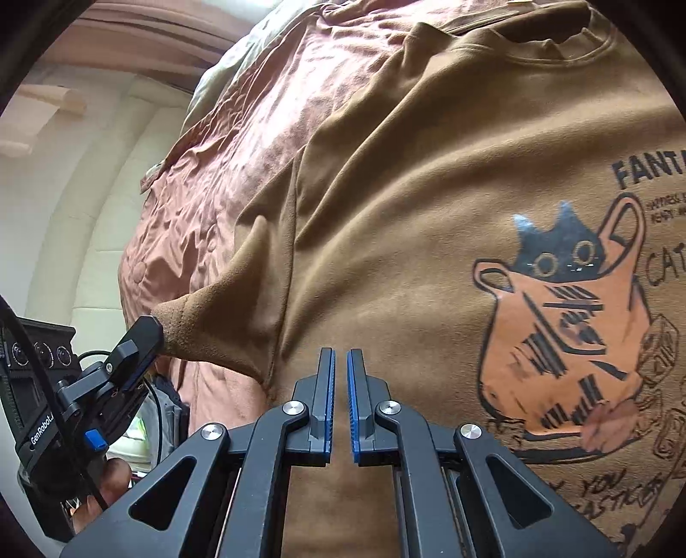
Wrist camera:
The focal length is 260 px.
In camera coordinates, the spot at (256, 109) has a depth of 41.0 centimeters.
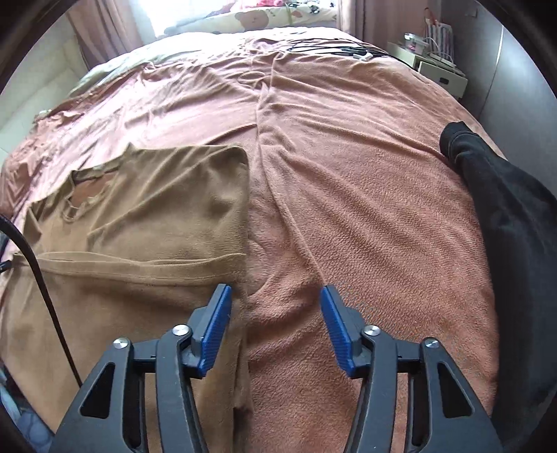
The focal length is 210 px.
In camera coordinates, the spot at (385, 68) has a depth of 26.2 centimeters.
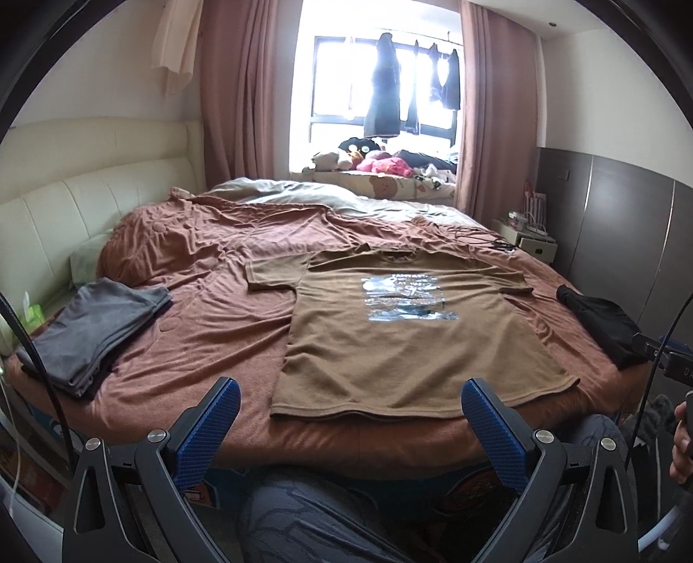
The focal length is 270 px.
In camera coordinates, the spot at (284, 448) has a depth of 26.9 centimeters.
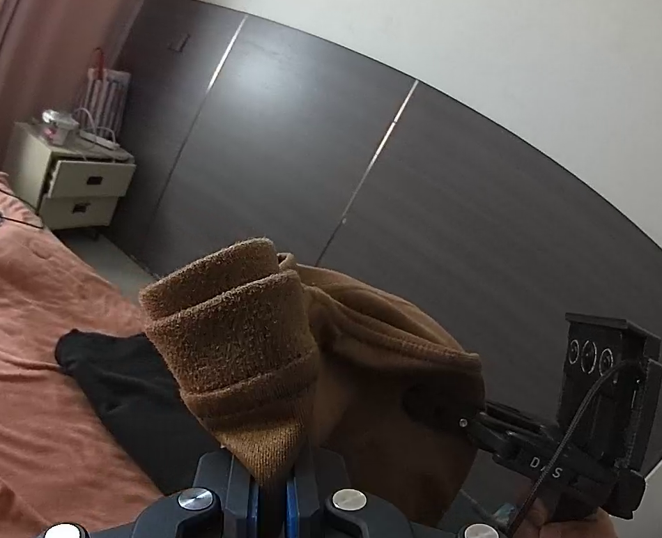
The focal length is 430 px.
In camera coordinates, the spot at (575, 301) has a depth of 116.5 centimeters.
